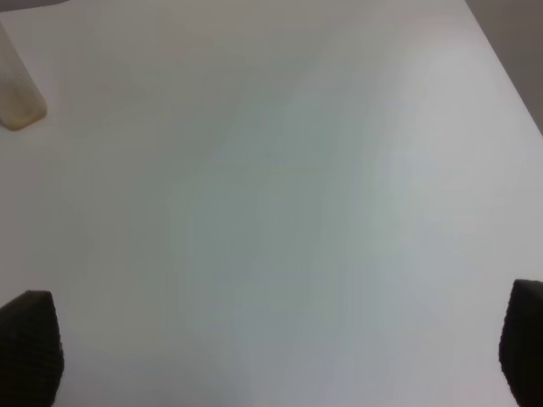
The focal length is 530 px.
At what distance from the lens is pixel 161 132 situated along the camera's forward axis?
1.662 feet

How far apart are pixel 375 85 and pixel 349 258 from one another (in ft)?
0.720

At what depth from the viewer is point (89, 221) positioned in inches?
17.29

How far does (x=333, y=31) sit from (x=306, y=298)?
34.8 centimetres

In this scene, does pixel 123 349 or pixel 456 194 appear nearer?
pixel 123 349

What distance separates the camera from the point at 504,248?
443 millimetres

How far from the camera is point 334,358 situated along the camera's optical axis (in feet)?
1.244

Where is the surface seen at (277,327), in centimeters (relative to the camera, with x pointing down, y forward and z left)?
(9.1, 39.1, -0.4)

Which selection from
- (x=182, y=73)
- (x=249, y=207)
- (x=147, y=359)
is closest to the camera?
(x=147, y=359)

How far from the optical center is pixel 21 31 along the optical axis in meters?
0.597

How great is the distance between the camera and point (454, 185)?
482 millimetres

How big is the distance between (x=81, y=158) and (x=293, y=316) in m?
0.239

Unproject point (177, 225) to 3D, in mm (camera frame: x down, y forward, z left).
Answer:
(18, 441, 78)

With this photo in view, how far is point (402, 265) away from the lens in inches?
16.89

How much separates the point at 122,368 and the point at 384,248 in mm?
220

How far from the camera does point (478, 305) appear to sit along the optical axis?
40.9 cm

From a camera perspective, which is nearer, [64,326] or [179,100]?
[64,326]

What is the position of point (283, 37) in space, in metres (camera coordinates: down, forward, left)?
(-0.189, 0.608, -0.013)

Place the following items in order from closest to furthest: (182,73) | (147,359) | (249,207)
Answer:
(147,359) → (249,207) → (182,73)

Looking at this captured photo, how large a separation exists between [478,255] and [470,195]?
0.063 m

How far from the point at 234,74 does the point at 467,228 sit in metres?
0.280

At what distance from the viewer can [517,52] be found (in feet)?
2.765

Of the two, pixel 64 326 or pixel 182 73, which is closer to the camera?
pixel 64 326
